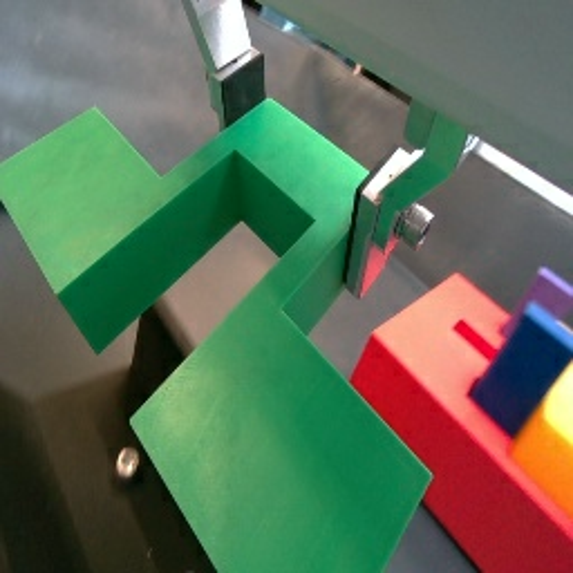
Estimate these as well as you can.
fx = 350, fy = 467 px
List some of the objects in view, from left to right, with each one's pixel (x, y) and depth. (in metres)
1. red box: [419, 370]; 0.229 m
2. blue block: [540, 348]; 0.205 m
3. yellow block: [545, 446]; 0.194 m
4. purple block: [553, 294]; 0.304 m

